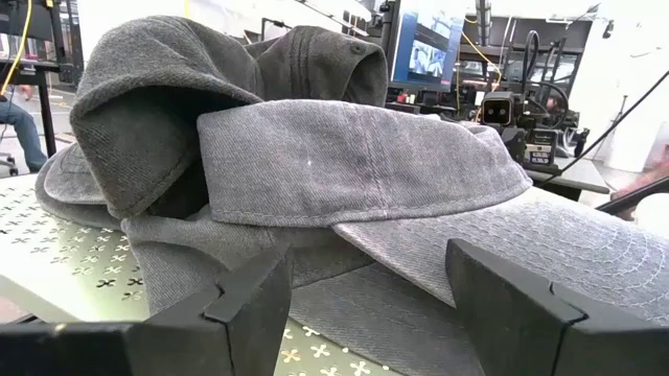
Prompt: Can you tell if the light cap at (365, 157) is more than 210 mm away from the camera? (Y/N)
Response: N

Prompt: distance camera the surface at (555, 108)
In mm, please. No need to be exact. Digits only.
Response: 552

Prompt: From where this photo was taken, how far away is the surface at (395, 36)? In mm, please. No need to be exact. Digits only.
Response: 1100

